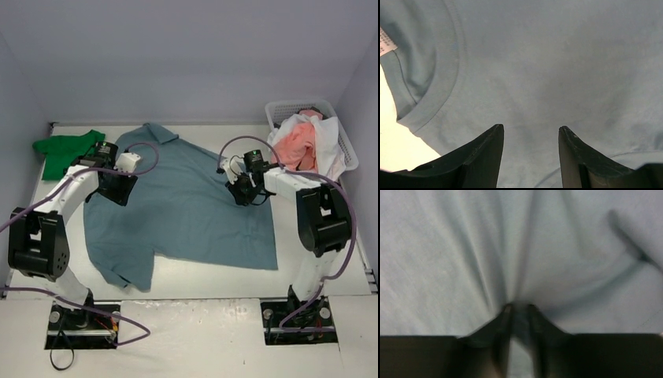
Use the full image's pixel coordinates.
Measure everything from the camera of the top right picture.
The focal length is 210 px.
so is the collar at pixel 438,66 left of the tool tip or what
Yes or no?
yes

Sideways move to line up with the white label at pixel 381,38, please. In cm, please.
left: 13.8cm

Compute the distance along the gripper's forward axis from the finger tips to the collar at pixel 438,66. In cm, please.
7.7cm

Camera-to-white label at pixel 381,38 range (cm)?
18.8cm

